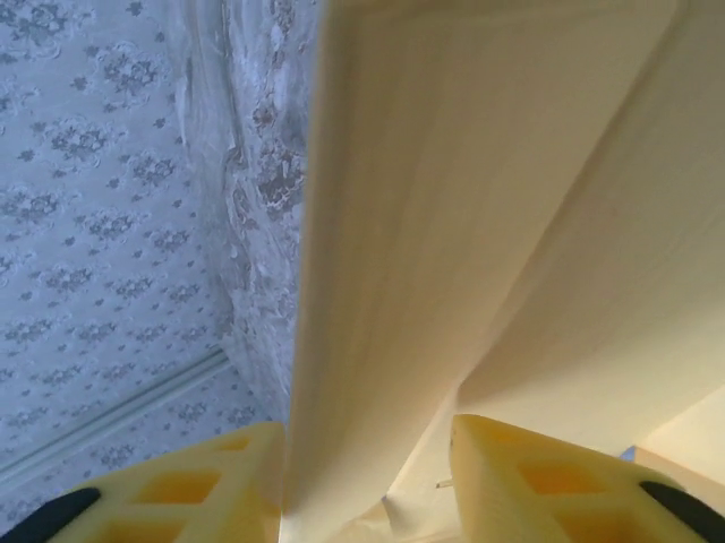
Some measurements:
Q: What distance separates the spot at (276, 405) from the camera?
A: 67.4cm
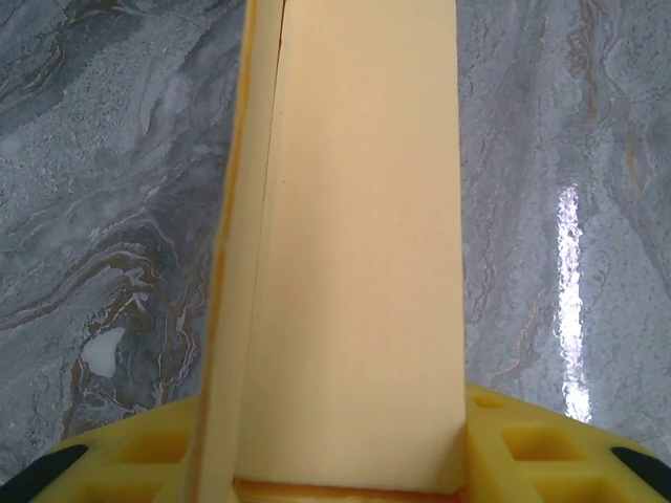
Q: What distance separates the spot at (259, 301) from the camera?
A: 7.0cm
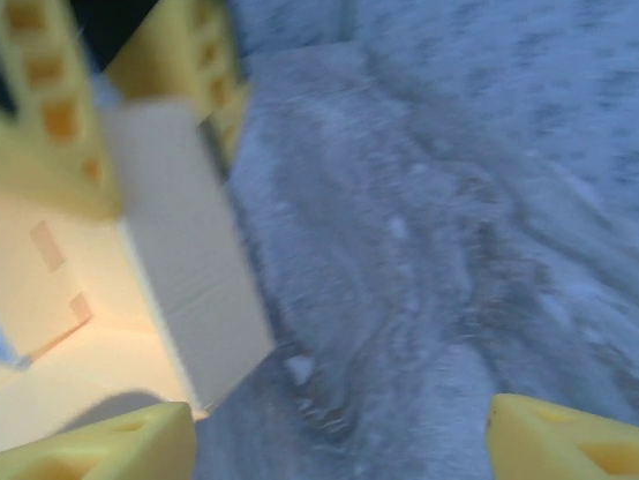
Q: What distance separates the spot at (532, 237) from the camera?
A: 43.6cm
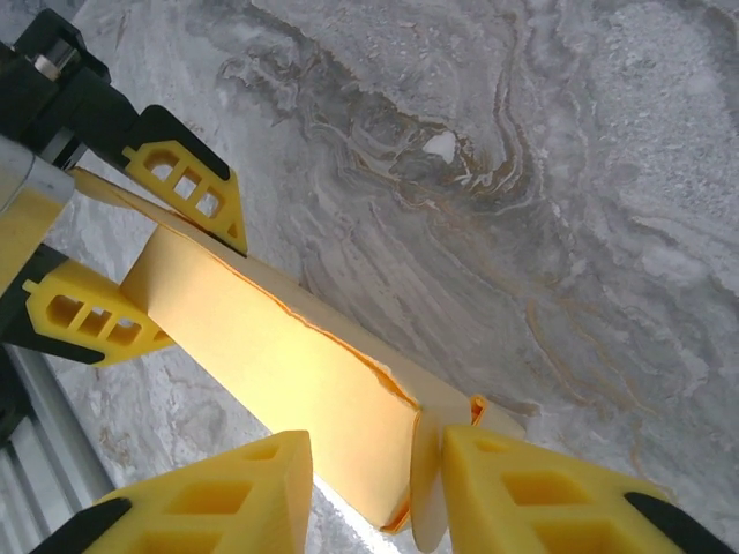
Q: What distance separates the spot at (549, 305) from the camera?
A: 21.2cm
